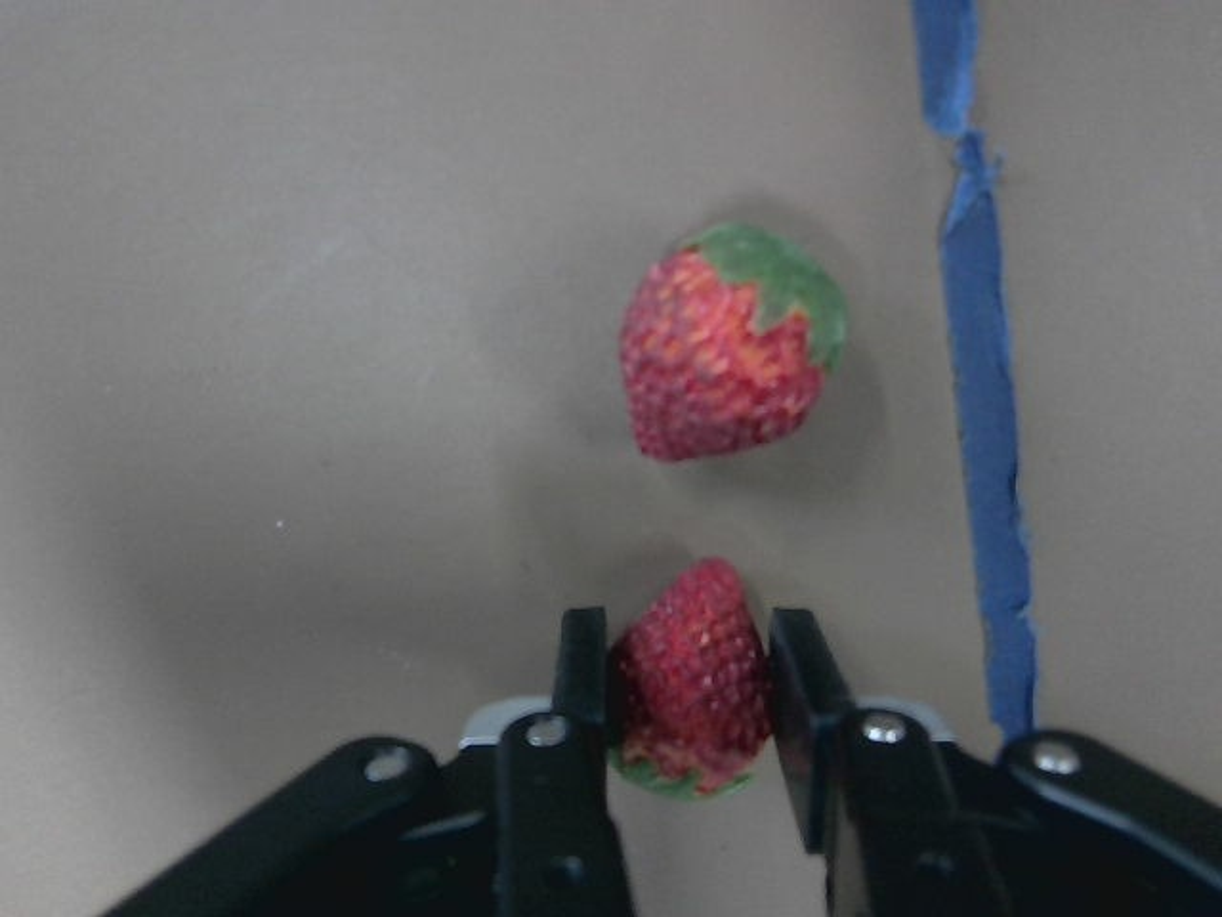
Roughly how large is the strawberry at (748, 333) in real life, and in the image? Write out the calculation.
Actual size ≈ 3.2 cm
Opposite edges: (621, 358), (844, 315)
Size in pixels = sqrt((844 - 621)^2 + (358 - 315)^2) = 227 px
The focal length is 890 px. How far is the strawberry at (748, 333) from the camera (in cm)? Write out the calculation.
Distance from the camera = focal length * actual size / size in pixels = 890 * 3.2 / 227 = 12.5 cm
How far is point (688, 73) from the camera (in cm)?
13.6
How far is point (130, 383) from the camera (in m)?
0.150
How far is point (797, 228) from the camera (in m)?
0.143
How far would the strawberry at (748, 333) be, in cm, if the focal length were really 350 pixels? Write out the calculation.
Distance from the camera = focal length * actual size / size in pixels = 350 * 3.2 / 227 = 4.9 cm
